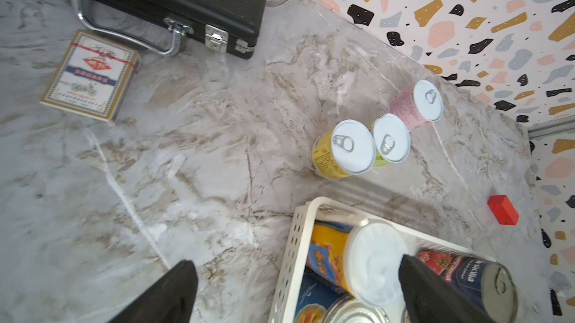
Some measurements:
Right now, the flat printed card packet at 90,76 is 30 cm from the gripper tips.
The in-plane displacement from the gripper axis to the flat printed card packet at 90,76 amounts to 23 cm left and 5 cm up.
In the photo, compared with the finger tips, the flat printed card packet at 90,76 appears higher.
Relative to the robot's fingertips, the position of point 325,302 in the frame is lower.
